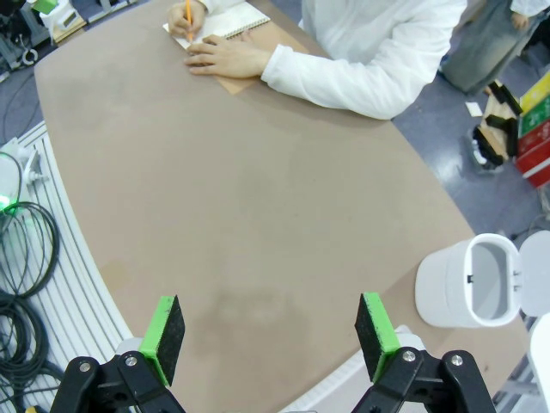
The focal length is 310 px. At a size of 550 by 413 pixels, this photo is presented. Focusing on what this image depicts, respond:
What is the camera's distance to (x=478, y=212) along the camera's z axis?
5.270 ft

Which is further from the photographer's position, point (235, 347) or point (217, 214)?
point (217, 214)

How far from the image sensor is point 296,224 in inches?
19.43

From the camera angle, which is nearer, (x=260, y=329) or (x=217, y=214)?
(x=260, y=329)

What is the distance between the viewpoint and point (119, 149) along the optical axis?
0.502 meters

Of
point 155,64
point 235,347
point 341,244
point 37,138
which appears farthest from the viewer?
point 37,138

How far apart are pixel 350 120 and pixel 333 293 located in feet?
1.058

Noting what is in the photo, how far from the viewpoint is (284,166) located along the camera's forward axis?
0.522 m

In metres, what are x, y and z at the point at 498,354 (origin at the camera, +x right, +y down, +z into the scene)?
(0.442, 0.277, 0.456)

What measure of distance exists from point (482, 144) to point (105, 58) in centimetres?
198.0

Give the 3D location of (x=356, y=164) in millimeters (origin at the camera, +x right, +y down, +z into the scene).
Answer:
(145, -87, 538)

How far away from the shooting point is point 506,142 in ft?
5.732

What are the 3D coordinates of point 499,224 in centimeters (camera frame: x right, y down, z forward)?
(141.2, 6.3, 160.2)

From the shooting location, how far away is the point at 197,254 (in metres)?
0.464

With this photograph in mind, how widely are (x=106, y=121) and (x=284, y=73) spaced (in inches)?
13.61

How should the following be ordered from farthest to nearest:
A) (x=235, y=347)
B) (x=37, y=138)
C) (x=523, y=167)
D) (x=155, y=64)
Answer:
1. (x=523, y=167)
2. (x=37, y=138)
3. (x=155, y=64)
4. (x=235, y=347)

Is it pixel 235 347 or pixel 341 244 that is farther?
pixel 341 244

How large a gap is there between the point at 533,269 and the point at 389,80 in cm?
39.7

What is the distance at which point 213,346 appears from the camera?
0.425 m

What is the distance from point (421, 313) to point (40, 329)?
74.5 centimetres

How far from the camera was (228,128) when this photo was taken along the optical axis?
53.3cm

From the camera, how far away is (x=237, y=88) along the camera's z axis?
561 mm

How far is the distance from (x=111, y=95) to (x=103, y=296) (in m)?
0.400
